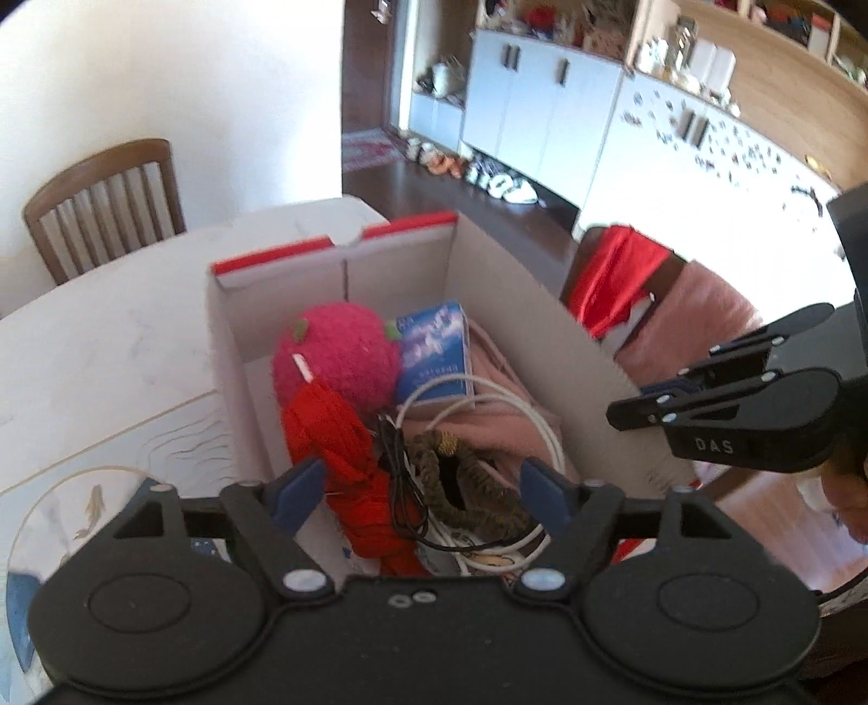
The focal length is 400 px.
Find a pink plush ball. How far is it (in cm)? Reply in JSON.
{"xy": [348, 351], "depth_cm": 24.5}
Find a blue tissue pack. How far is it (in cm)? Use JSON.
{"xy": [435, 344], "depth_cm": 27.4}
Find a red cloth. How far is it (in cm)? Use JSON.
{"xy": [607, 289], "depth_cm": 54.6}
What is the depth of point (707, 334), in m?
0.446
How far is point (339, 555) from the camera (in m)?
0.235
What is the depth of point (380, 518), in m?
0.210
